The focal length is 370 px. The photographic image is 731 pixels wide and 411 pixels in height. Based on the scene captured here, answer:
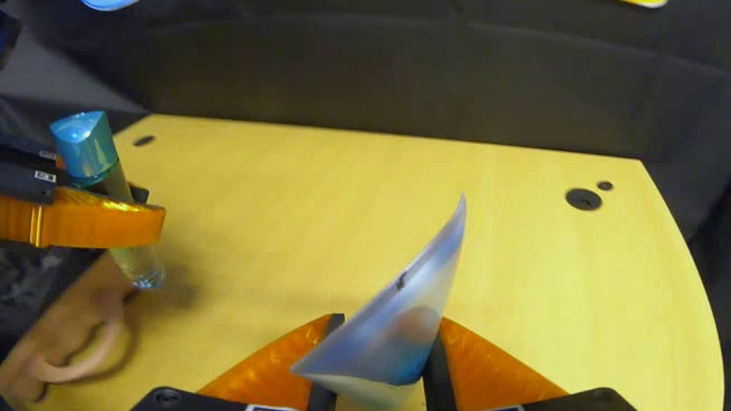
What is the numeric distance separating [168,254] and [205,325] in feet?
0.449

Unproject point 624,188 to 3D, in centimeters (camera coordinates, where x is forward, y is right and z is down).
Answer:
(44.8, 40.1, -1.7)

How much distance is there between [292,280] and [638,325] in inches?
14.90

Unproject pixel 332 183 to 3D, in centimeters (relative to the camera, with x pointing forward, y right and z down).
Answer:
(50.9, -4.7, -3.5)

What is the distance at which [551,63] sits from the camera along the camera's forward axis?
16.55 inches

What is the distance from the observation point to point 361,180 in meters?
0.510

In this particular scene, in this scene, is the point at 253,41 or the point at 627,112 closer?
the point at 627,112

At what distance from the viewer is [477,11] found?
39.3 cm

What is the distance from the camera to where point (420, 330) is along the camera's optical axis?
104 millimetres

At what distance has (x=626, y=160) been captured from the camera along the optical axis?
50.3cm

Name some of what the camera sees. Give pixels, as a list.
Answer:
- tube [391, 321]

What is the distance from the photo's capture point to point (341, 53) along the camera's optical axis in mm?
500

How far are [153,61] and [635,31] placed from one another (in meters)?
0.882

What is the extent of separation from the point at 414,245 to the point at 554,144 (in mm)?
334

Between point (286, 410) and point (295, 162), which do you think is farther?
point (295, 162)

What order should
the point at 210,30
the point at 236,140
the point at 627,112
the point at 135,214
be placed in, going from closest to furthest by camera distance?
the point at 135,214 → the point at 627,112 → the point at 210,30 → the point at 236,140

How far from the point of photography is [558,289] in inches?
13.02

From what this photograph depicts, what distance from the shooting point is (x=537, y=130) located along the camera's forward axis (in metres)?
0.520
